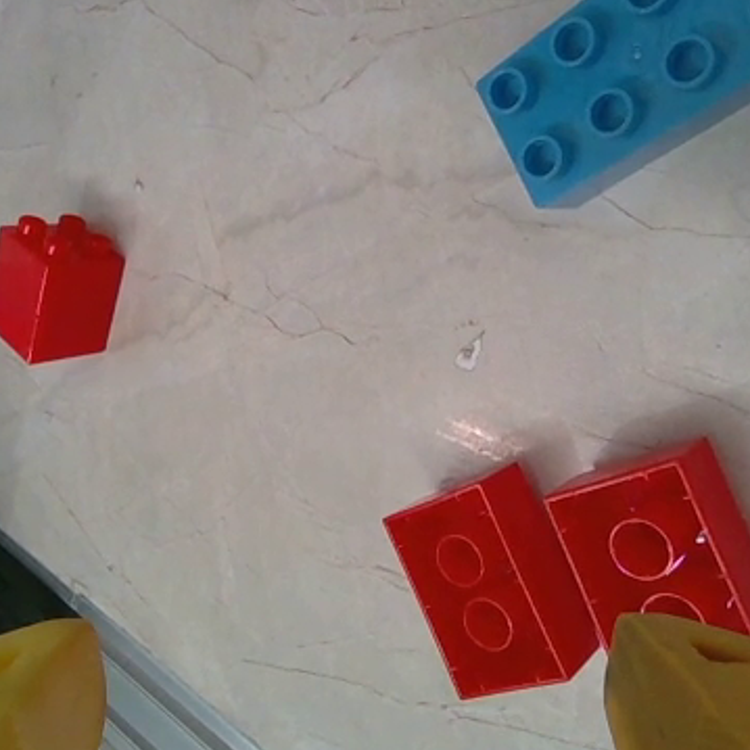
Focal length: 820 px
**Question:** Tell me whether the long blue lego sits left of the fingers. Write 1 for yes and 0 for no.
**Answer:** 0

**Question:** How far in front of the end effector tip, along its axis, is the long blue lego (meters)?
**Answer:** About 0.094 m along the axis.

